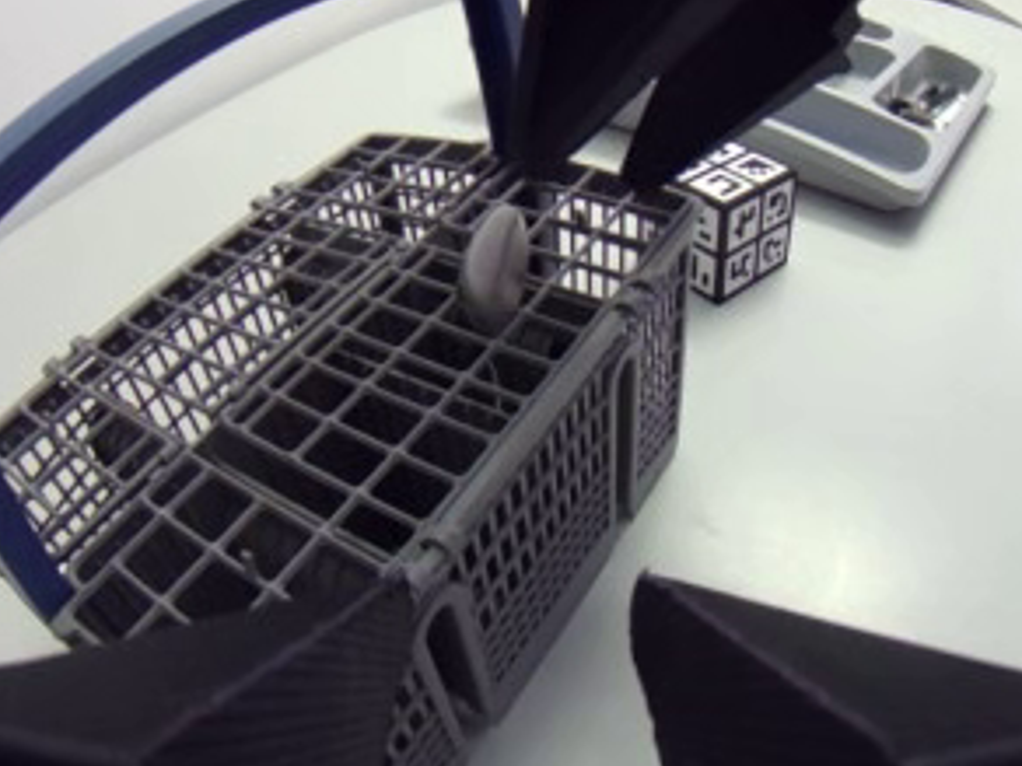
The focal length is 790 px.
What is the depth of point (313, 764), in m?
0.070
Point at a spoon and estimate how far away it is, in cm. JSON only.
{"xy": [495, 246], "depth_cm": 20.5}
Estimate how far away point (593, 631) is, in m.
0.275
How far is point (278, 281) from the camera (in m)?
0.242
